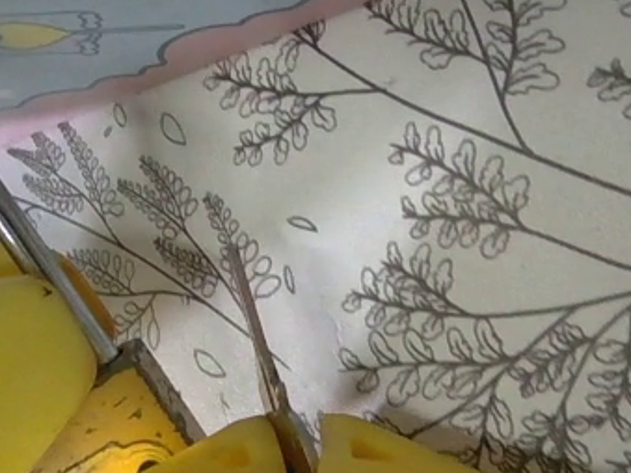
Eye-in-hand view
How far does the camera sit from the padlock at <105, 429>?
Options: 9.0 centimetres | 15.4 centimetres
9.0 centimetres
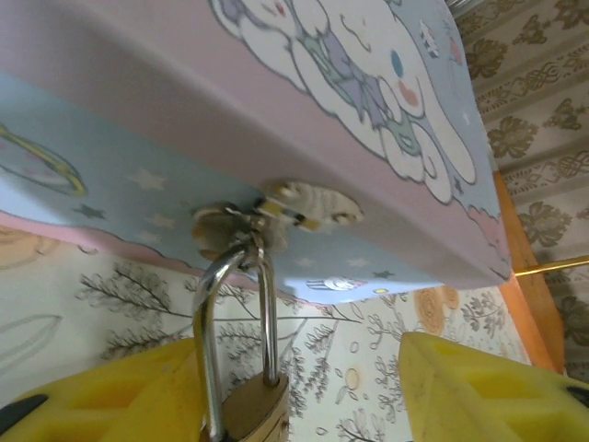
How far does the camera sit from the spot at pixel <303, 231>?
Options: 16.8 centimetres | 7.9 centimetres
7.9 centimetres
